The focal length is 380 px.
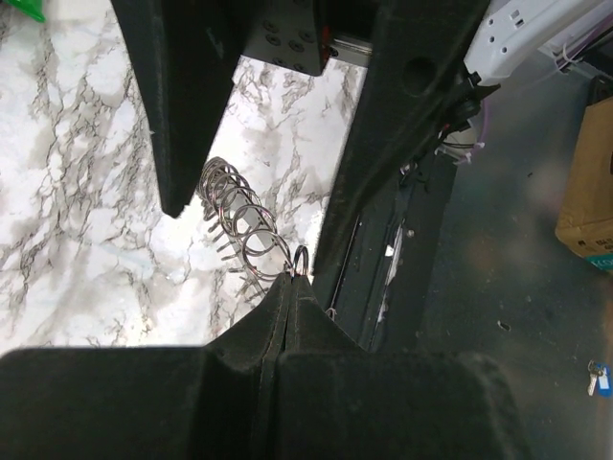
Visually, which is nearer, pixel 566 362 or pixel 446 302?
pixel 446 302

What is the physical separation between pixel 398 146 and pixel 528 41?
0.382 meters

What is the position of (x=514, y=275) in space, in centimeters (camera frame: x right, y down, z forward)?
(31.7, 6.3, 57.3)

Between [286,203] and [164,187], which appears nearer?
[164,187]

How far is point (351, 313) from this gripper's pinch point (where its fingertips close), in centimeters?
35.8

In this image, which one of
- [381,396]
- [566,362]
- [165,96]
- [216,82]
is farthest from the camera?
[566,362]

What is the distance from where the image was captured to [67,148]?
434 mm

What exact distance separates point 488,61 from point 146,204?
1.393 feet

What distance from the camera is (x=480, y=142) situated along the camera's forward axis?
60.4 centimetres

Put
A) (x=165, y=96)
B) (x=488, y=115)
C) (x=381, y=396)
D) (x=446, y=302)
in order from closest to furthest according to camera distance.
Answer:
(x=381, y=396)
(x=165, y=96)
(x=446, y=302)
(x=488, y=115)

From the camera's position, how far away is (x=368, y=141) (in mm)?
107

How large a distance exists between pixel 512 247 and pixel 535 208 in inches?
3.47

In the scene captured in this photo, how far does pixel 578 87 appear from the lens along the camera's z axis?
0.702 metres

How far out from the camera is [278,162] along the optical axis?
1.658 feet

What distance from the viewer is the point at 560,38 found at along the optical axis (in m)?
0.694

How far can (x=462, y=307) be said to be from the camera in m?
0.536

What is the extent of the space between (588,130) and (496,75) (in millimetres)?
356

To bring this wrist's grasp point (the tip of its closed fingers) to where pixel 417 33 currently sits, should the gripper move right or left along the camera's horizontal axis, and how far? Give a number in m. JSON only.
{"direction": "right", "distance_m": 0.032}

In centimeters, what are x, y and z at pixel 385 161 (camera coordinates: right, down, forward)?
(2.3, -2.2, 11.1)

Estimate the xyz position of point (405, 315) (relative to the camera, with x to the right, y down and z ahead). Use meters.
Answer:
(0.131, 0.110, 0.508)

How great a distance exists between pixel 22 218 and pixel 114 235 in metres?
0.094

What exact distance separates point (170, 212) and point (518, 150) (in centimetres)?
64.5

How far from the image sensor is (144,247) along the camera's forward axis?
0.435 metres

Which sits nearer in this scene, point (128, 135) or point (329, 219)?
point (329, 219)

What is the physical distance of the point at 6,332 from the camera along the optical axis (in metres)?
0.381

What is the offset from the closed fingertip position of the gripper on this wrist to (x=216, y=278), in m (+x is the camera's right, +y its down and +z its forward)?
(-0.104, 0.034, 0.302)

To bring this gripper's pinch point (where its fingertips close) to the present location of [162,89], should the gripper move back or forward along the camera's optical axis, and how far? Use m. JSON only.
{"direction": "back", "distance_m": 0.029}
